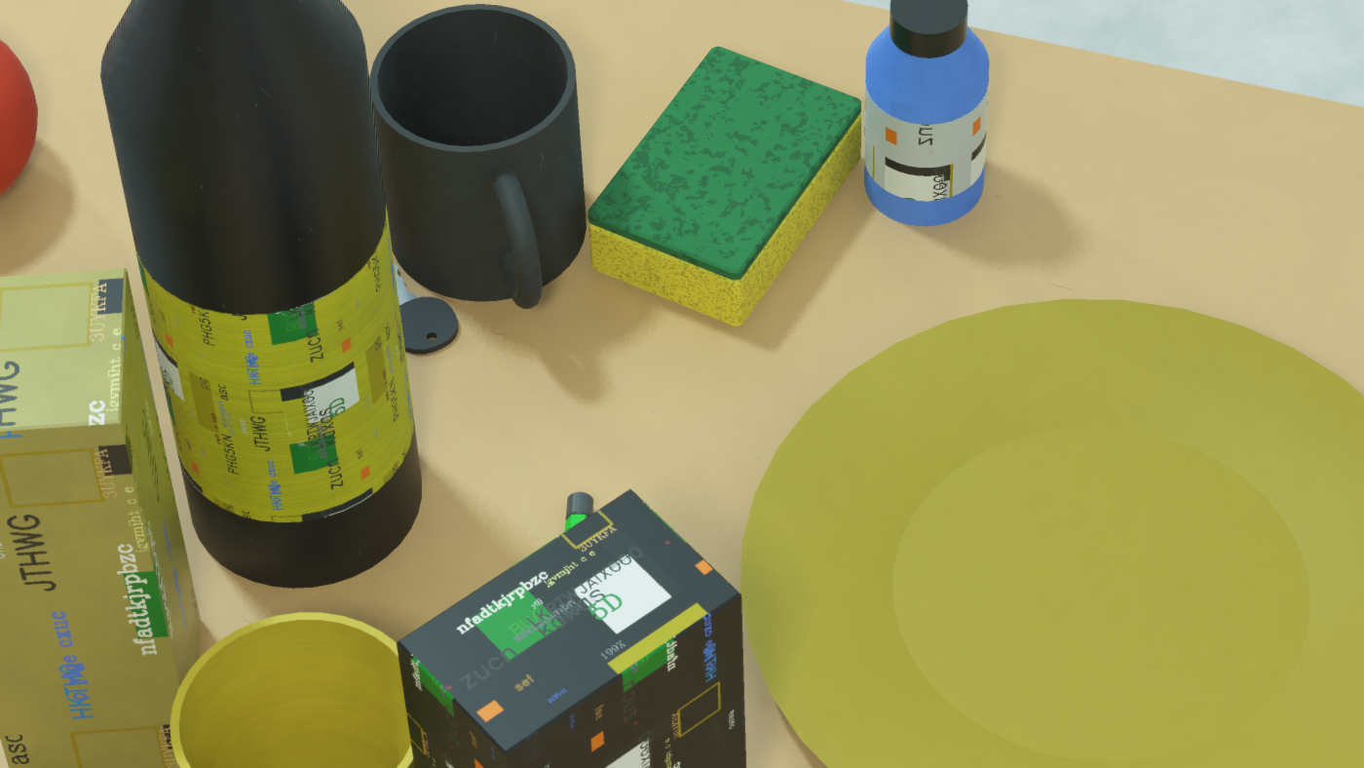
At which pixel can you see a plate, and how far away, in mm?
[1068, 550], 1420 mm

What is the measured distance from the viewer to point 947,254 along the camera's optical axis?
1.520 meters

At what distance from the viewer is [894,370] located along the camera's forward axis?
1.465 meters

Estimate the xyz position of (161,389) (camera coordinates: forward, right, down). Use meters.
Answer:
(1.488, -0.202, 0.002)

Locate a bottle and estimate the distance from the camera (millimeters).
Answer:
[926, 114], 1481 millimeters

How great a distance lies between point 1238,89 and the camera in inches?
61.95

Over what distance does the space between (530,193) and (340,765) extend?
0.247 metres

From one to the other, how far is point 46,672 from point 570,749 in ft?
0.719

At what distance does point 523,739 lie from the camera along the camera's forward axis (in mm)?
1184

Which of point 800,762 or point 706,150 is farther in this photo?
point 706,150

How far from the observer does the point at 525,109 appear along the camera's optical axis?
1532mm

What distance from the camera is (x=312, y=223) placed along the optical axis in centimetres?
128.1

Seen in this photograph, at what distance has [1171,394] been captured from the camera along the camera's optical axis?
4.788ft

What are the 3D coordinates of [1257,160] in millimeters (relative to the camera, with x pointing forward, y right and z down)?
(1548, 232, -90)

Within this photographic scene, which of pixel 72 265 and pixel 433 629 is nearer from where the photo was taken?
pixel 433 629

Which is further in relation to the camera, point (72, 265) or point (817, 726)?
point (72, 265)

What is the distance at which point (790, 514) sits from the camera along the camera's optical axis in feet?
4.670

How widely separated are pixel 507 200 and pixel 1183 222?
0.911ft

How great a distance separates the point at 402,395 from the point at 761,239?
17.1 cm
